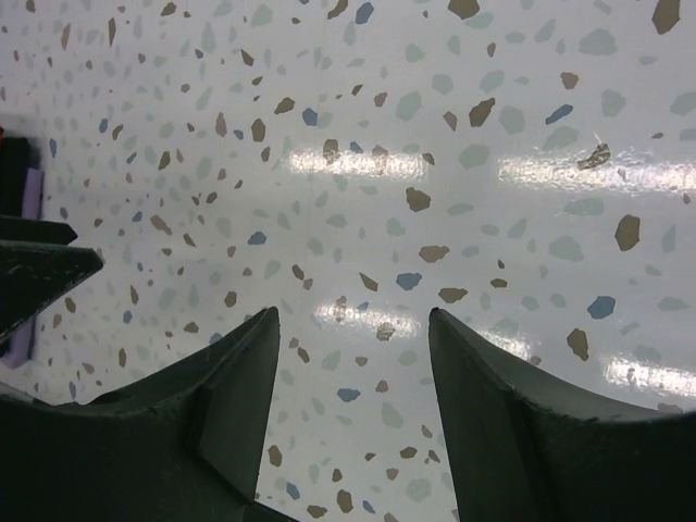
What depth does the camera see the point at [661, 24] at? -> 230 mm
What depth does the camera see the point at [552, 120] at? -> 256 mm
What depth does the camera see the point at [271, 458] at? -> 368 mm
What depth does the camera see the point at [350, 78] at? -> 310 mm
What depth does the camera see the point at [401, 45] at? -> 292 mm
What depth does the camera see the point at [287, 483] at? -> 362 mm
